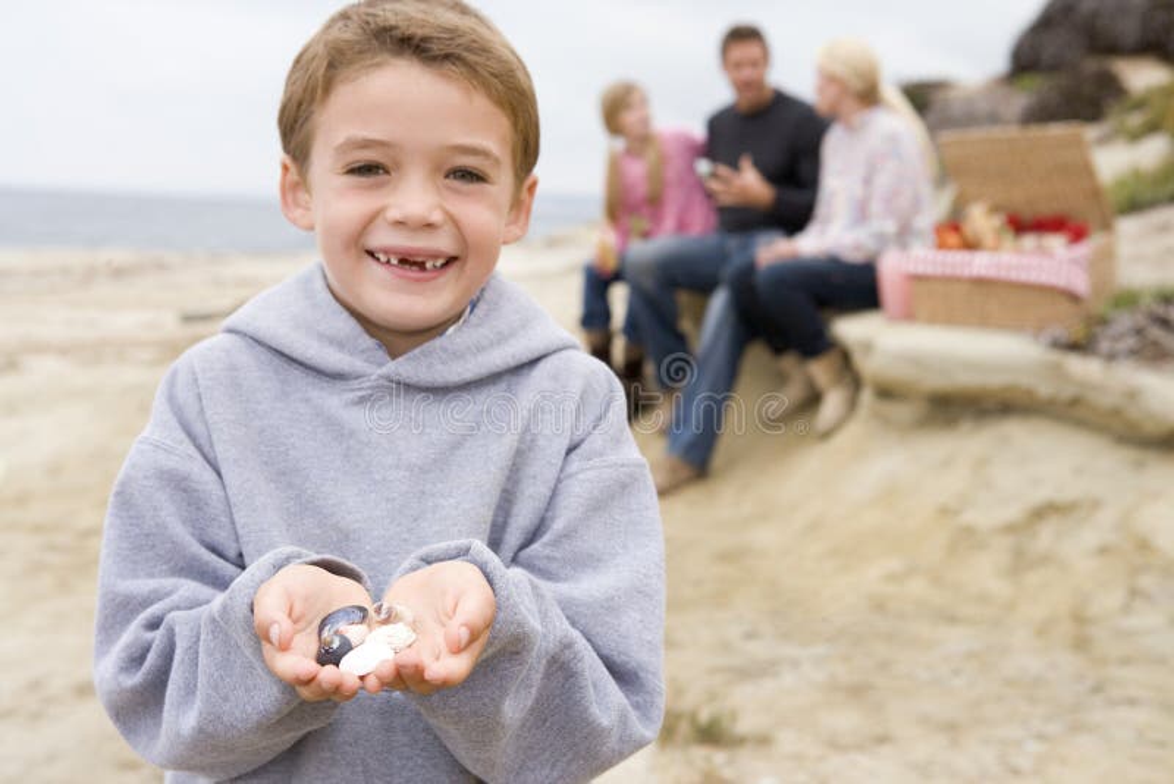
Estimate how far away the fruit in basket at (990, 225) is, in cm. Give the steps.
Endpoints: (960, 226), (1011, 227)
Actual size: about 23.9 cm
Size in pixels = sqrt((1011 - 960)^2 + (227 - 226)^2) = 51 px
Focal length: about 1140 px
Distance = focal length * actual size / size in pixels = 1140 * 23.9 / 51 = 534.2 cm
